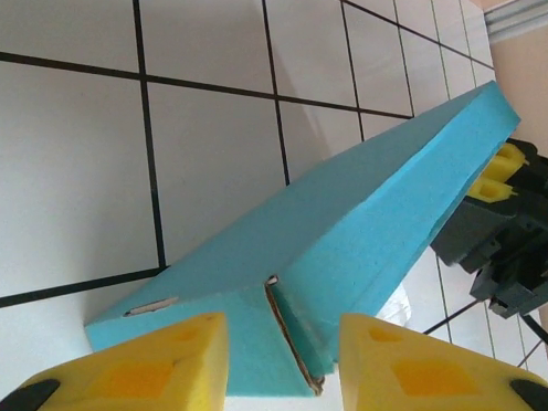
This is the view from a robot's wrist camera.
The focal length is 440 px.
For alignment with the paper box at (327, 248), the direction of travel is right.
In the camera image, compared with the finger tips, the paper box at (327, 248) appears higher.
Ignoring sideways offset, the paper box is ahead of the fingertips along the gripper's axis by 0.029 metres.
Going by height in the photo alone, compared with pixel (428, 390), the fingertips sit higher.
